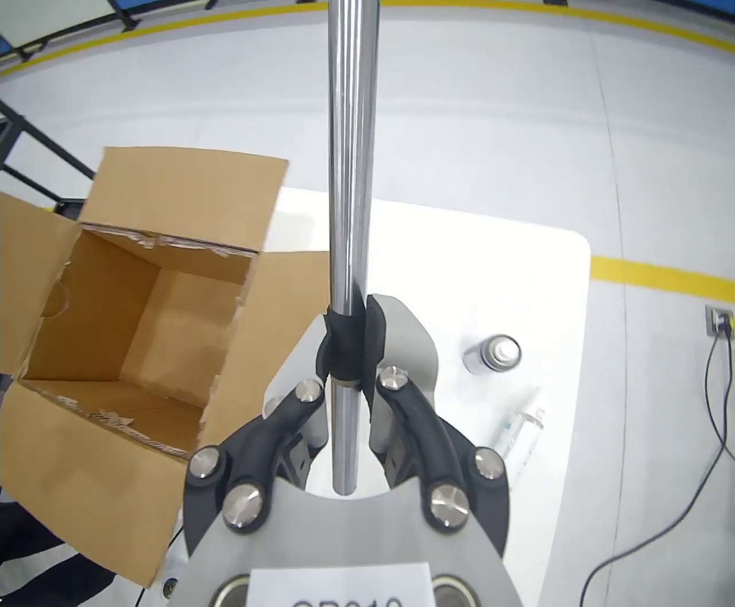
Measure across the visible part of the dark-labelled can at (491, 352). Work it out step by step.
Actual span ≈ 3.9 cm
Endpoints: (488, 337), (495, 371)
Span in the image = sqrt((495 - 488)^2 + (371 - 337)^2) = 35 px
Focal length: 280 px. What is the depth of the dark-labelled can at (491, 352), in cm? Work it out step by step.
Depth = focal length * actual span / span in the image = 280 * 3.9 / 35 = 31.2 cm
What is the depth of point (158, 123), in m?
1.494
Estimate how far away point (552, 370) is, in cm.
38.8
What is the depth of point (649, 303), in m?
0.919
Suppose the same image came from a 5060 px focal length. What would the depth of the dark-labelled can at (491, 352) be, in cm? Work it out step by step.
Depth = focal length * actual span / span in the image = 5060 * 3.9 / 35 = 563.8 cm
